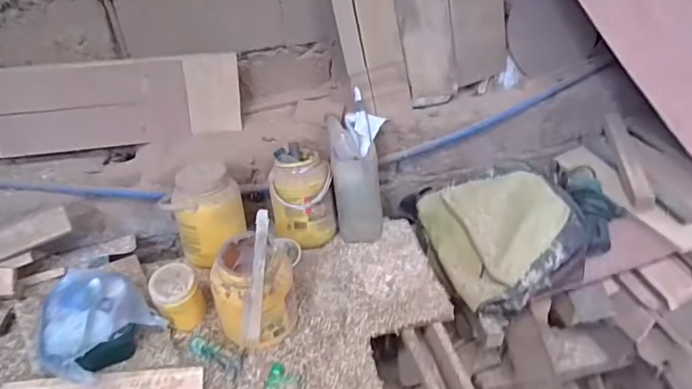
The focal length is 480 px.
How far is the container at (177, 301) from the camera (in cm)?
97.7
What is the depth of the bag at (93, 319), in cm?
93.3
